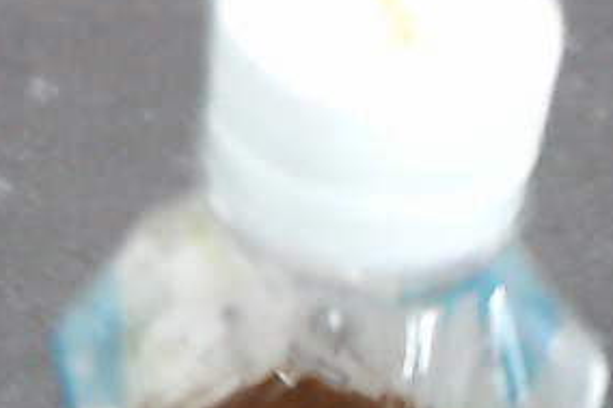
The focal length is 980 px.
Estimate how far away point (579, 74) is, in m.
0.50
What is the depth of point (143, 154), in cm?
42.7
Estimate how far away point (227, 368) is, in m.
0.13
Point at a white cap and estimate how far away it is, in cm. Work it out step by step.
Pixel: (383, 48)
Opposite edges: (208, 86), (546, 103)
Apparent size = sqrt((546 - 208)**2 + (103 - 86)**2) = 338 px
Physical size ~ 4.6 cm
Depth = focal length * physical size / apparent size = 980 * 4.6 / 338 = 13.3 cm
